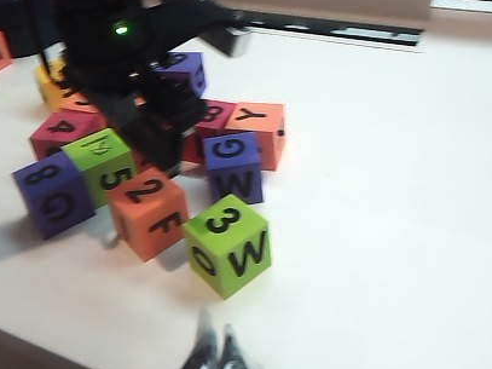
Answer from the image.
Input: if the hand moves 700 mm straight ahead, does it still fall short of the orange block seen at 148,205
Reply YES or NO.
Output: NO.
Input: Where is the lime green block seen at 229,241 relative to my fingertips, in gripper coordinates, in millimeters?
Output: 27 mm left, 211 mm down, 252 mm forward.
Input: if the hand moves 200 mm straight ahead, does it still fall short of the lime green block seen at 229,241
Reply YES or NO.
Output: YES.
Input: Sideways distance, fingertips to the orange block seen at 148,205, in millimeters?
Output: 99 mm left.
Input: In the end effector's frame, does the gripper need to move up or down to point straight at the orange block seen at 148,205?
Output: Down.
